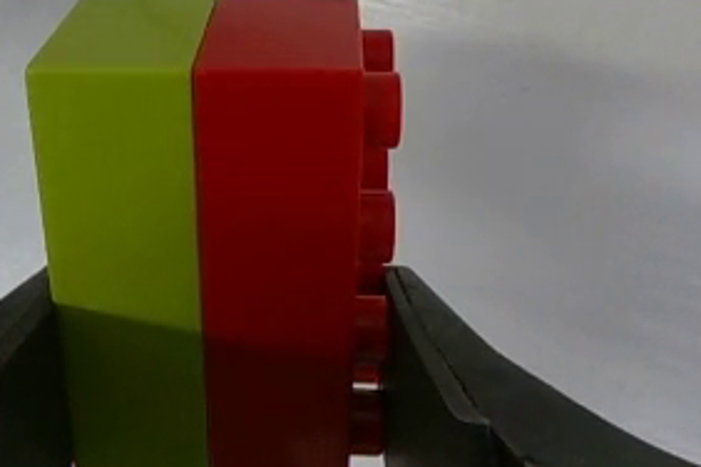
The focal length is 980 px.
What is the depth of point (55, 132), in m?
0.112
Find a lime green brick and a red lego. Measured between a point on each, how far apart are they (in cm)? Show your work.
Lime green brick: pixel (110, 78), depth ≈ 10.9 cm
Red lego: pixel (299, 90), depth ≈ 10.8 cm
Difference across the image ≈ 2.1 cm
Depth difference = 10.9 - 10.8 = 0.1 cm
Straight-line distance = √(difference across the image² + depth difference²) = √(2.1² + 0.1²) = 2.1 cm
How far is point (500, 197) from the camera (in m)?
0.261
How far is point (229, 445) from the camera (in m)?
0.130
